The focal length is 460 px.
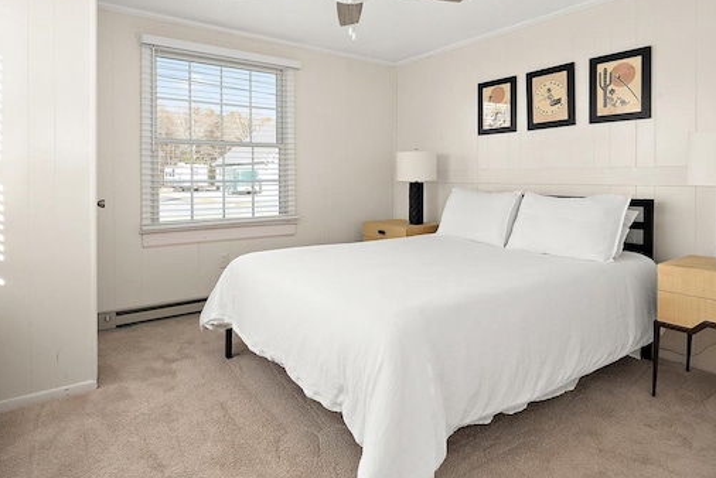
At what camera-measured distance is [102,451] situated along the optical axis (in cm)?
205

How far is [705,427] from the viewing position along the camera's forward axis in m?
2.28

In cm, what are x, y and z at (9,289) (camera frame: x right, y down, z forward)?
(-180, 26, 238)

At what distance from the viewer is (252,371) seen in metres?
2.89

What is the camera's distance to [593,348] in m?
2.41

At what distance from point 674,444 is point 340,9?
9.15 feet

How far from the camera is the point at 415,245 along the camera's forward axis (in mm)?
3400

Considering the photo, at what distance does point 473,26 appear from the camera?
392cm

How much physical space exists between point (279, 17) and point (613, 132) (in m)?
2.76

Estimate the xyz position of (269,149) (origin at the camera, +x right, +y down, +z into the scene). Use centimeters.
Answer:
(-86, -88, 443)

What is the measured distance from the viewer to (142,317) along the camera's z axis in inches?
152

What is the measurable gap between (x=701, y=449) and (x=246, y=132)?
12.7ft

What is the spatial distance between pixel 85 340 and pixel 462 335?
6.90ft

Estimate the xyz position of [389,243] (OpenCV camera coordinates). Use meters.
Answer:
(0.24, 0.03, 3.46)

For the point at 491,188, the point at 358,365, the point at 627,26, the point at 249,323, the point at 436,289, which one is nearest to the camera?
the point at 358,365

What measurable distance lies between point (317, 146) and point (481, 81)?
172 cm

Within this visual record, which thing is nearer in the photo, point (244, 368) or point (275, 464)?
point (275, 464)

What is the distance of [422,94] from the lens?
489 centimetres

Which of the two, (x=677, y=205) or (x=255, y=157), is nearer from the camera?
(x=677, y=205)

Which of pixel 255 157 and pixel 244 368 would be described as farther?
pixel 255 157

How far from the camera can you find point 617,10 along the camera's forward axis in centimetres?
324

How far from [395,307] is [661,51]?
106 inches

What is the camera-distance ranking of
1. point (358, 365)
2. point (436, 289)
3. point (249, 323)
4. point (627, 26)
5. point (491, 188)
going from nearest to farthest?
point (358, 365) < point (436, 289) < point (249, 323) < point (627, 26) < point (491, 188)
